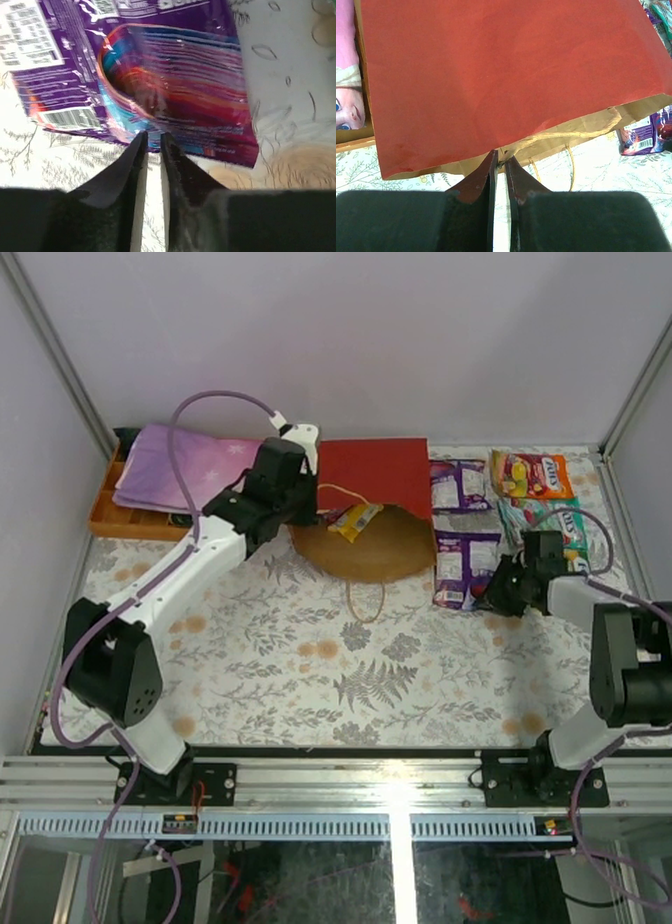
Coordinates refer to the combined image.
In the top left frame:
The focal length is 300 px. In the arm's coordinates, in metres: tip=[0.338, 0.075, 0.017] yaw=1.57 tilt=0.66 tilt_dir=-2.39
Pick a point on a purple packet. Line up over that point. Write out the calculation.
Purple packet: at (168, 91)
Spot straight below the gripper: (154, 138)
Offset right in the picture ≈ 0.011 m
Offset up in the picture ≈ 0.030 m
Picture right, in the arm's axes = (cos(yaw), sin(yaw)) = (cos(1.57), sin(1.57)) = (0.001, 1.000)
Picture up, in the arm's axes = (-sin(yaw), cos(yaw)) = (-1.000, 0.001)
Move = offset right × picture right + offset up × picture up = 0.011 × (0.001, 1.000) + 0.030 × (-1.000, 0.001) = (-0.030, 0.011) m
Target = tip + move = (0.338, 0.075) + (-0.030, 0.011) = (0.308, 0.086) m
Length of the move = √((-0.030)² + 0.011²) = 0.032 m
Lined up already (within 0.02 m)? 0.032 ≥ 0.02, so no
